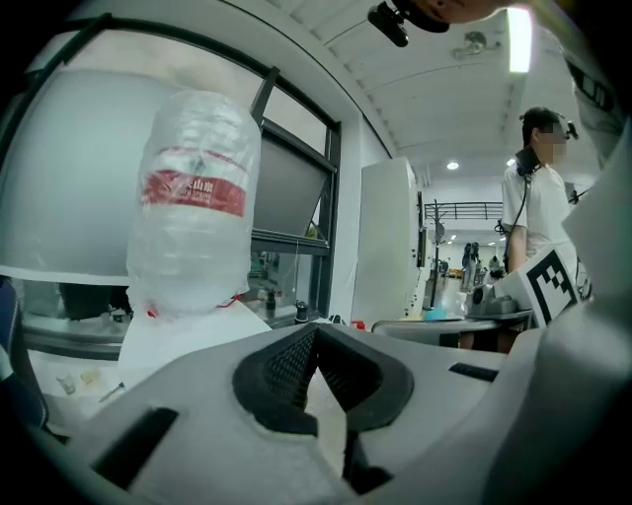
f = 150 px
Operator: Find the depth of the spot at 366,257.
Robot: The spot at 366,257 sits about 117.3 cm away.
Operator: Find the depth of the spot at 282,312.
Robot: The spot at 282,312 sits about 132.1 cm away.
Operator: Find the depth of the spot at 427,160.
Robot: The spot at 427,160 sits about 179.7 cm away.
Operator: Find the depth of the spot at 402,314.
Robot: The spot at 402,314 sits about 94.2 cm away.
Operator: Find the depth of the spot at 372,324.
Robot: The spot at 372,324 sits about 107.7 cm away.
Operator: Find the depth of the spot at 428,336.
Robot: The spot at 428,336 sits about 8.4 cm away.
